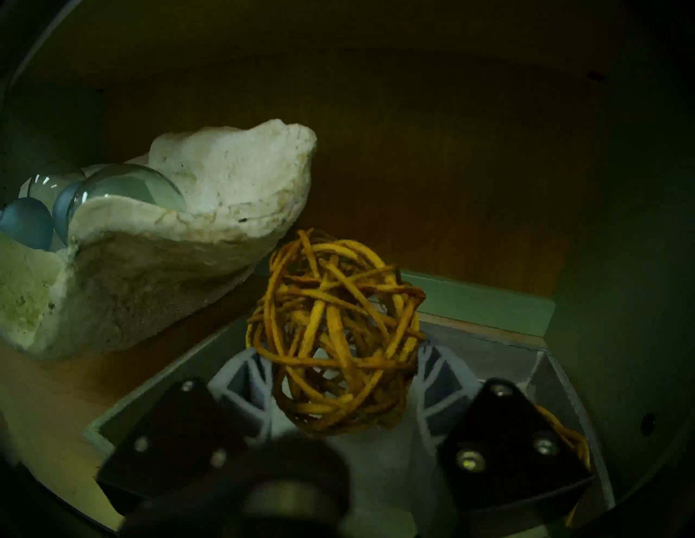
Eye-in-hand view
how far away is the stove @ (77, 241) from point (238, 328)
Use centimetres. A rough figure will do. No stove visible.
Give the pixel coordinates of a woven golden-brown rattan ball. (335, 334)
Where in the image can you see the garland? Not in the image.
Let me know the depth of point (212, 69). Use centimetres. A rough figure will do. 37
